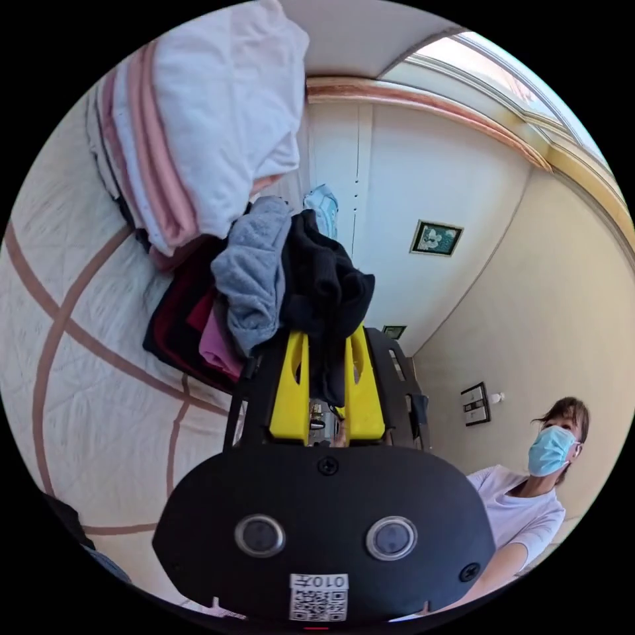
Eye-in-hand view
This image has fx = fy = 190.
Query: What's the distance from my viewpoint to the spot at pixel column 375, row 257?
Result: Close to 178.5 cm.
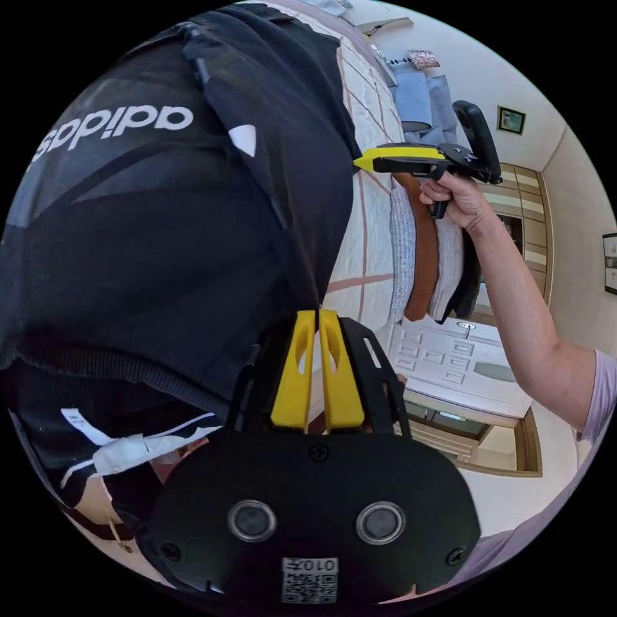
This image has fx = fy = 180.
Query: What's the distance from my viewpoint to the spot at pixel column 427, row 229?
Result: Close to 26.7 cm.
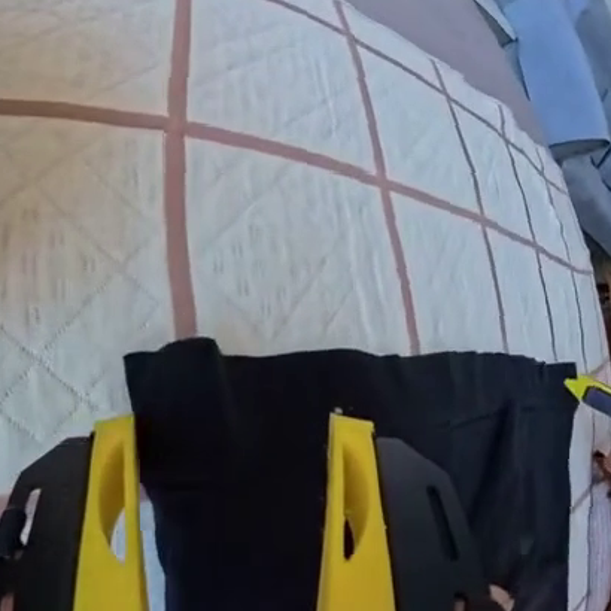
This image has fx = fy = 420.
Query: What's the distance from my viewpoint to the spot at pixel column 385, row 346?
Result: Close to 25.2 cm.
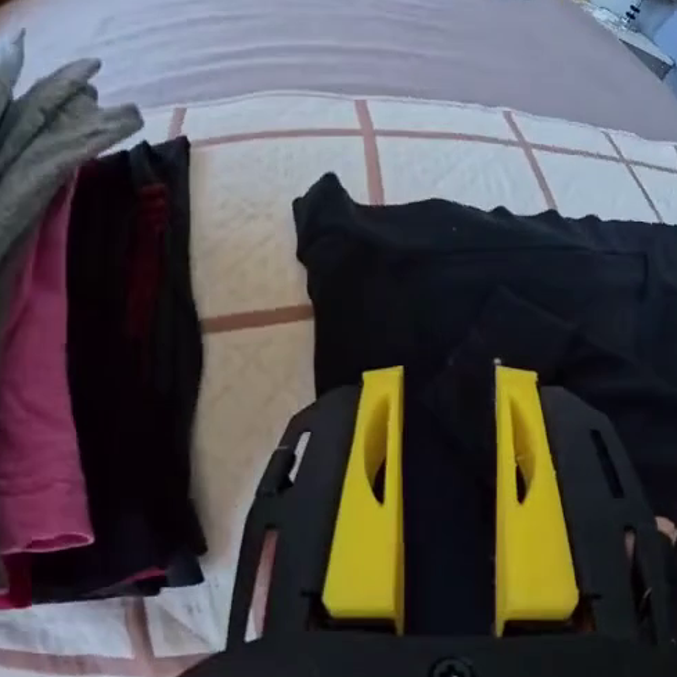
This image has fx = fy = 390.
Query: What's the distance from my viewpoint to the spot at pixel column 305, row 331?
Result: Close to 21.6 cm.
